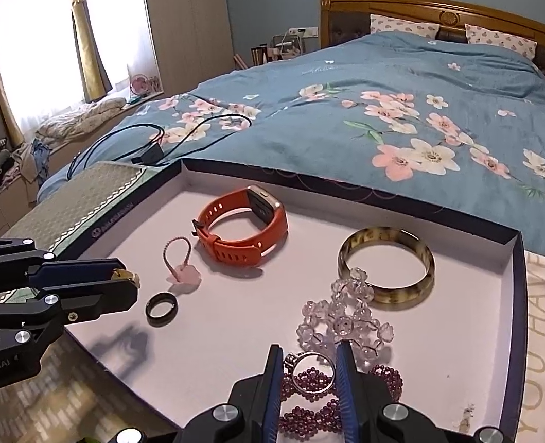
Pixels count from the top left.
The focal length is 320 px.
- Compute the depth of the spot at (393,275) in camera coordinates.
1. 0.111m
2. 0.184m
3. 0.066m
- 2. 0.184m
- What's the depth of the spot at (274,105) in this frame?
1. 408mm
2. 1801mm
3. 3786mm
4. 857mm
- 4. 857mm
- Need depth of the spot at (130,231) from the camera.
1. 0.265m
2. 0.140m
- 1. 0.265m
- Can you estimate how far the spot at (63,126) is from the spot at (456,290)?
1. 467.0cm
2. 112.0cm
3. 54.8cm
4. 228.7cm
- 4. 228.7cm
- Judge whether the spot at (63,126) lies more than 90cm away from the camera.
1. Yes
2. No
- 1. Yes
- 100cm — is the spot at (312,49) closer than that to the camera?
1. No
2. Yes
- 1. No
